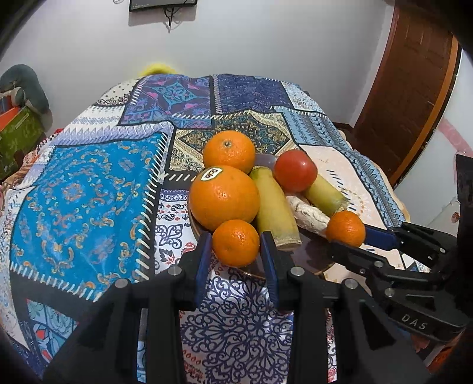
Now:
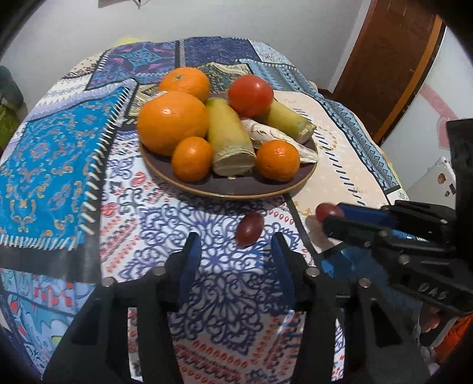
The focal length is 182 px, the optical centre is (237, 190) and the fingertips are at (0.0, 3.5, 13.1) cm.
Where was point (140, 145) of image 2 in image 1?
[189, 214]
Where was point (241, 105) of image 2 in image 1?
[287, 181]
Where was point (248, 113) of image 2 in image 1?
[292, 189]
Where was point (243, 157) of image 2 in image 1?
[291, 245]
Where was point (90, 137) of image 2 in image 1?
[133, 194]
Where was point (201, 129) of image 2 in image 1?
[252, 214]
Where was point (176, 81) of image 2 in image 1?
[224, 149]
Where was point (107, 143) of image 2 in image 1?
[152, 205]
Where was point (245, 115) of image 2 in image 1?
[289, 191]
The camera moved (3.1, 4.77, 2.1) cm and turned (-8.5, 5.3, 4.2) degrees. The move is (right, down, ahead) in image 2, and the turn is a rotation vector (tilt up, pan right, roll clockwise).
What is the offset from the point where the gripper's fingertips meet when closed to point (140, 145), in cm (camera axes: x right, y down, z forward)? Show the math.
Same point in image 1: (189, 214)
Lens distortion: too large to triangulate
Depth by eye ≈ 14.8 cm
Right of the camera ≈ -9.0 cm
Down from the camera ≈ -4.2 cm
Offset = (right, down, depth) - fingertips = (-9.0, -4.2, 14.8) - (0.0, 3.5, 13.1) = (-9.0, -7.7, 1.7) cm
Between the fingers? no
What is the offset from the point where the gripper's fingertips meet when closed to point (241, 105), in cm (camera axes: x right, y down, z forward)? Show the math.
Same point in image 1: (287, 181)
Lens distortion: too large to triangulate
Depth by eye ≈ 17.2 cm
Right of the camera ≈ 0.5 cm
Down from the camera ≈ -8.8 cm
Offset = (right, down, depth) - fingertips = (0.5, -8.8, 17.2) - (0.0, 3.5, 13.1) = (0.5, -12.3, 4.1) cm
Between the fingers? no
